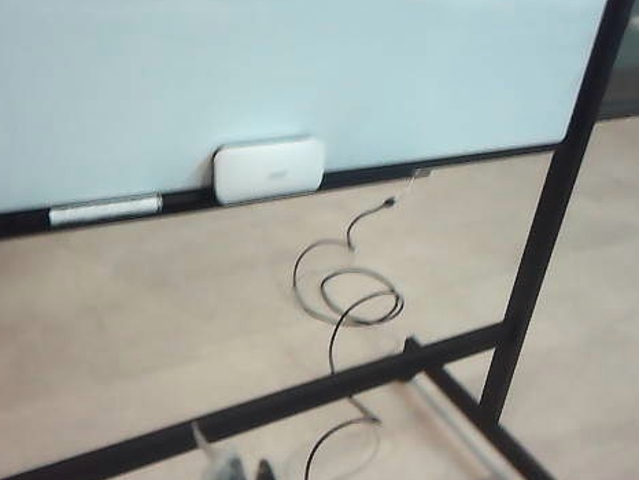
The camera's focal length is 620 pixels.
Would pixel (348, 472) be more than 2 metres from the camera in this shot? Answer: No.
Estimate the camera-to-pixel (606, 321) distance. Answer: Estimated at 1.74 metres.
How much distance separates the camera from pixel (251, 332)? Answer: Its depth is about 1.57 metres.
